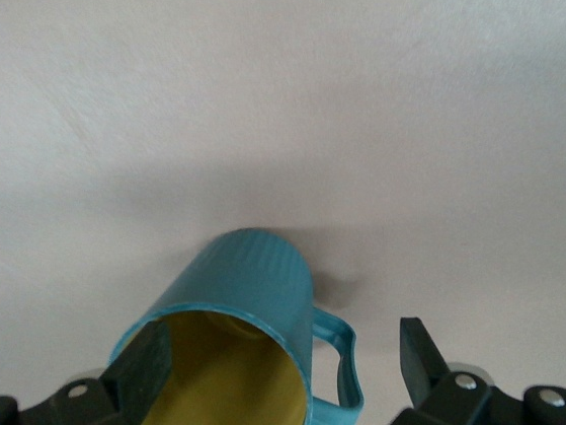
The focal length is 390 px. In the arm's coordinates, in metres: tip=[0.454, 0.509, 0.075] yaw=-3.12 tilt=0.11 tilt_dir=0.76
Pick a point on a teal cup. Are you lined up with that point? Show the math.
Teal cup: pixel (249, 274)
Going straight down, the gripper lands at: (286, 323)
Offset right in the image: about -0.019 m
Offset up in the image: about 0.015 m
Image right, in the arm's axes = (cos(yaw), sin(yaw)) = (cos(-3.12), sin(-3.12)) = (-1.000, -0.022)
Image up, in the arm's axes = (-sin(yaw), cos(yaw)) = (0.022, -1.000)
Move = offset right * image right + offset up * image up = -0.019 * (-1.000, -0.022) + 0.015 * (0.022, -1.000) = (0.019, -0.015) m
Goal = tip + move = (0.454, 0.509) + (0.019, -0.015) = (0.473, 0.494) m
Distance to move = sqrt(0.019^2 + (-0.015)^2) = 0.024 m
Lined up (within 0.02 m)? 0.024 >= 0.02, so no
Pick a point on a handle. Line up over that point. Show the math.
Handle: pixel (343, 365)
Going straight down, the gripper lands at: (286, 323)
Offset right in the image: about 0.024 m
Offset up in the image: about -0.043 m
Image right, in the arm's axes = (cos(yaw), sin(yaw)) = (cos(-3.12), sin(-3.12)) = (-1.000, -0.022)
Image up, in the arm's axes = (-sin(yaw), cos(yaw)) = (0.022, -1.000)
Move = offset right * image right + offset up * image up = 0.024 * (-1.000, -0.022) + (-0.043) * (0.022, -1.000) = (-0.025, 0.042) m
Goal = tip + move = (0.454, 0.509) + (-0.025, 0.042) = (0.429, 0.551) m
Distance to move = sqrt((-0.025)^2 + 0.042^2) = 0.049 m
Lined up before moving (within 0.02 m)? 0.049 >= 0.02, so no
